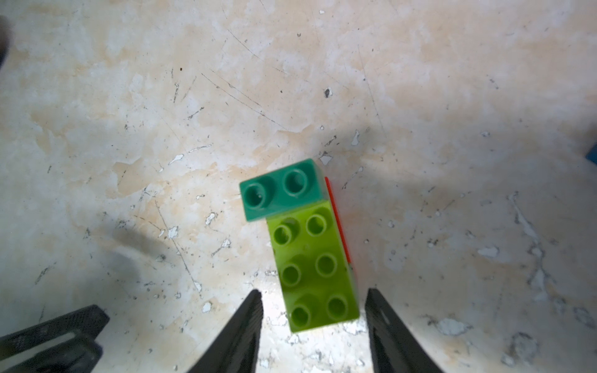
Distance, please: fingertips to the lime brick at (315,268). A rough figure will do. 2 centimetres
